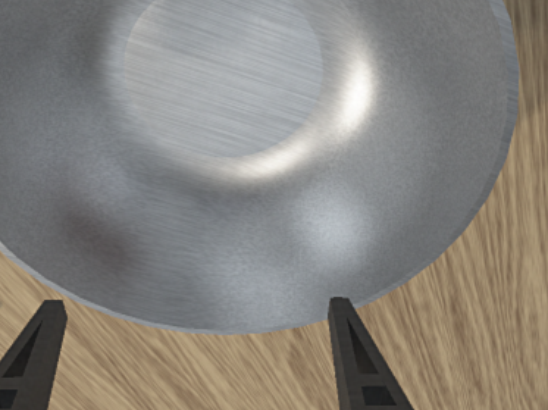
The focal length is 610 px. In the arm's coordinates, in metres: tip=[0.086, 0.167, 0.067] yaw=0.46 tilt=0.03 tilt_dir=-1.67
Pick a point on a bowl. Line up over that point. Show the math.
Bowl: pixel (216, 90)
Where the gripper would land: (213, 84)
Error right in the image ≈ 0.001 m
Error up in the image ≈ -0.003 m
Image right, in the arm's axes = (cos(yaw), sin(yaw)) = (cos(0.46), sin(0.46)) = (0.896, 0.444)
Image up, in the arm's axes = (-sin(yaw), cos(yaw)) = (-0.444, 0.896)
Move = error right × image right + error up × image up = 0.001 × (0.896, 0.444) + (-0.003) × (-0.444, 0.896) = (0.002, -0.002) m
Goal = tip + move = (0.086, 0.167) + (0.002, -0.002) = (0.088, 0.165) m
Distance to move = √(0.002² + (-0.002)²) = 0.003 m
Lined up before the move (within 0.02 m)? 0.003 < 0.02, so yes
